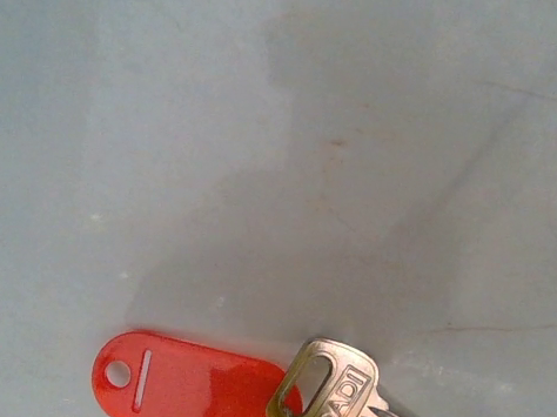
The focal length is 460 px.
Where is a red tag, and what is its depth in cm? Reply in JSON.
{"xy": [162, 384], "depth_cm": 10.7}
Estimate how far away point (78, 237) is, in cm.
9.8
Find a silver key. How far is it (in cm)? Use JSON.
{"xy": [348, 402], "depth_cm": 10.3}
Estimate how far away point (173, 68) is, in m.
0.082
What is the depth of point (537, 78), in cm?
7.7
